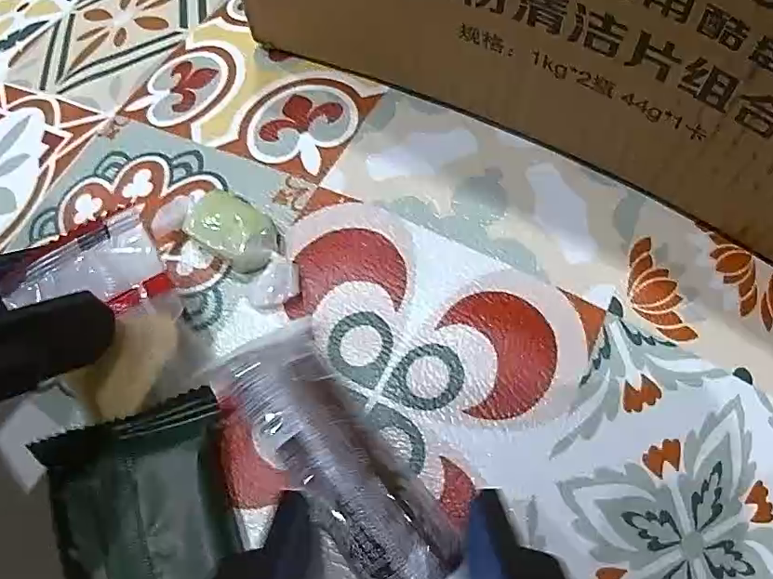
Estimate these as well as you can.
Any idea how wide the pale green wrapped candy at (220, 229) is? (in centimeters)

1.8 cm.

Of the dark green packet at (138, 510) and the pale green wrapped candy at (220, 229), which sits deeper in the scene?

The pale green wrapped candy.

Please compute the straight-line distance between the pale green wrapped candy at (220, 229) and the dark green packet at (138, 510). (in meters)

0.078 m.

